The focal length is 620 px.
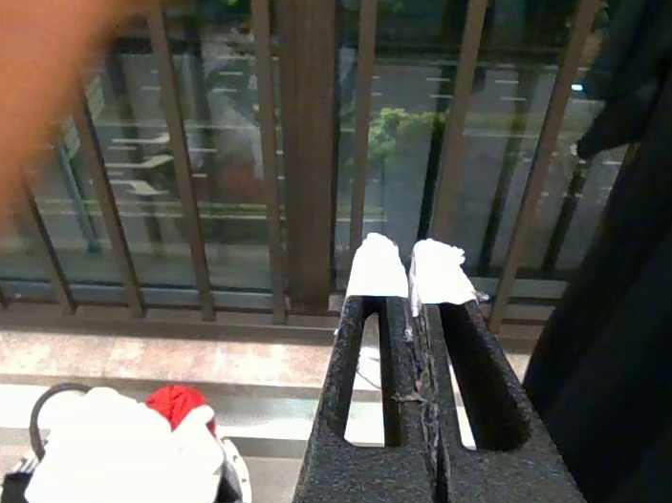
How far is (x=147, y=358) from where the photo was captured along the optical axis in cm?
112.8

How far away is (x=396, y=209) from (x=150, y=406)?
48.3 cm

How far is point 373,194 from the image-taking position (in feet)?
3.130

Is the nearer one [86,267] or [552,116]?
[552,116]

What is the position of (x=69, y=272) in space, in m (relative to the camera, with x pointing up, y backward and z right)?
(-0.038, -1.112, -0.472)

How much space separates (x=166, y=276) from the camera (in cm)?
111.7

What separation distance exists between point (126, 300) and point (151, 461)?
0.406m

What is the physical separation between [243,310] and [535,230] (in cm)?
53.2

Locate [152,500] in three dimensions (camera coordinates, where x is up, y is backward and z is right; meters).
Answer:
(-0.324, -0.796, -0.237)

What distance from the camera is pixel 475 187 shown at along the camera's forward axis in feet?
3.085

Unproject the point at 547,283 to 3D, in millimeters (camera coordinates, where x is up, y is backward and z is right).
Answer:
(-57, -1076, 372)

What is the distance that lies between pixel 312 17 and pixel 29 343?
2.621 ft

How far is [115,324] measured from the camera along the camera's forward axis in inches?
44.84

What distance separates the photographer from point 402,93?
2.761ft

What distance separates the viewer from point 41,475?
76.0 centimetres

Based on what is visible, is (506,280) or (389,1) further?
(506,280)

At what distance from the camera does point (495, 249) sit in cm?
102.8

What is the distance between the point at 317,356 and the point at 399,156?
41.6 cm

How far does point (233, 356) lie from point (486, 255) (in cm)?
48.5

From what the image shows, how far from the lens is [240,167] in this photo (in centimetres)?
94.8
